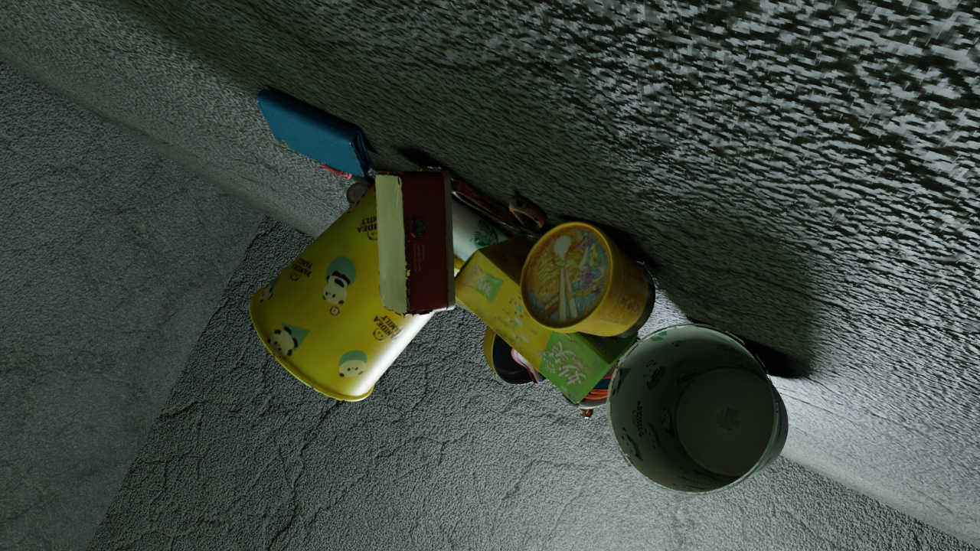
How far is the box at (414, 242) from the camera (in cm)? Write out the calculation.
Edges: (412, 171), (418, 315)
True size ≈ 17.0 cm
Apparent size = √((418 − 412)² + (315 − 171)²) = 144 px
Focal length ≈ 700 px
Distance = focal length × true size / apparent size = 700 × 17.0 / 144 = 82.6 cm
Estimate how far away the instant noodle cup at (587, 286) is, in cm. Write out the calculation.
Edges: (520, 284), (653, 284)
True size ≈ 14.5 cm
Apparent size = 653 − 520 = 133 px
Distance = focal length × true size / apparent size = 700 × 14.5 / 133 = 76.3 cm
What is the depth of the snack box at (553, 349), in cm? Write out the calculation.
Edges: (472, 254), (604, 376)
True size ≈ 22.5 cm
Apparent size = √((604 − 472)² + (376 − 254)²) = 180 px
Distance = focal length × true size / apparent size = 700 × 22.5 / 180 = 87.5 cm
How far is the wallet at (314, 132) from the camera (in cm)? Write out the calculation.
Edges: (260, 109), (370, 158)
True size ≈ 14.9 cm
Apparent size = √((370 − 260)² + (158 − 109)²) = 120 px
Distance = focal length × true size / apparent size = 700 × 14.9 / 120 = 86.9 cm
